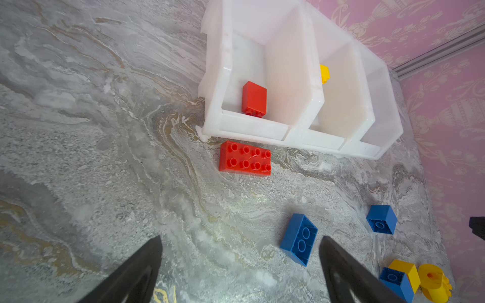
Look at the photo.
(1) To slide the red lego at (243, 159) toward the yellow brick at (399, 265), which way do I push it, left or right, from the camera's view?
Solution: right
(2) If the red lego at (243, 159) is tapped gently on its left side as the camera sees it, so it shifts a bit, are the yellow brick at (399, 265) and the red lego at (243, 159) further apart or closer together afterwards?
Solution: closer together
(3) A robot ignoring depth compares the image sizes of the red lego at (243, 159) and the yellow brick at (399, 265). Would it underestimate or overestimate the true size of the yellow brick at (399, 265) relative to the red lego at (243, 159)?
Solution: underestimate
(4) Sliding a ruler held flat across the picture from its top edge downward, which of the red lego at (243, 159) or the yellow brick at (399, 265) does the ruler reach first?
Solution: the red lego
